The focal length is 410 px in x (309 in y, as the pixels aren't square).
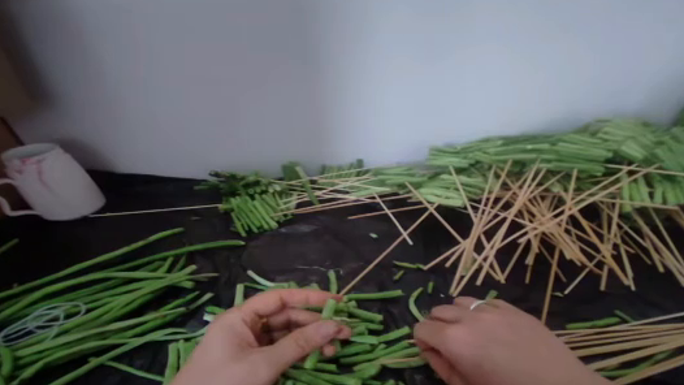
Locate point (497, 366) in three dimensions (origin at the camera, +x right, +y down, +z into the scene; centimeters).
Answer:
(8.7, 12.9, 20.7)

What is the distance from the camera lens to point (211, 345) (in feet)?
0.747

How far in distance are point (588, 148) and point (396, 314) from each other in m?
0.320

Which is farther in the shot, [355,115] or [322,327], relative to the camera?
[355,115]

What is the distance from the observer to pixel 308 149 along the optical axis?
0.653 meters

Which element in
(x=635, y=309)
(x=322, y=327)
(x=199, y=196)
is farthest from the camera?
(x=199, y=196)

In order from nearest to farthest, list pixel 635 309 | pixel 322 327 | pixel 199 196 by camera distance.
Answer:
pixel 322 327
pixel 635 309
pixel 199 196

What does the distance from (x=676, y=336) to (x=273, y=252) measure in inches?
15.81

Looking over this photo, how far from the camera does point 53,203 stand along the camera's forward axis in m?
0.554

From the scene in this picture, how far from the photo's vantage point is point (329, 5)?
0.617 meters

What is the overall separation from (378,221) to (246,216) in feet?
0.568

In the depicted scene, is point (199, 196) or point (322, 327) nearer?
point (322, 327)

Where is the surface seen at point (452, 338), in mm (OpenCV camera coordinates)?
(66, 117, 229)

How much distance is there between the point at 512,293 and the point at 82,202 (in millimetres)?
576

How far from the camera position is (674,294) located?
1.239 feet

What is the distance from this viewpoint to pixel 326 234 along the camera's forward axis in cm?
50.6

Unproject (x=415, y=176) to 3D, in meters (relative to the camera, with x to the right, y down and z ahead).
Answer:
(0.099, -0.025, 0.566)

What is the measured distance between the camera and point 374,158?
652mm

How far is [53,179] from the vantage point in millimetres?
544

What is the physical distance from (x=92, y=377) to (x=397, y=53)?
62.5 cm

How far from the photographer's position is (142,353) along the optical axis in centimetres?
33.5

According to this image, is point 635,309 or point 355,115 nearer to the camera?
point 635,309

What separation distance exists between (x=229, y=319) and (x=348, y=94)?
1.635ft
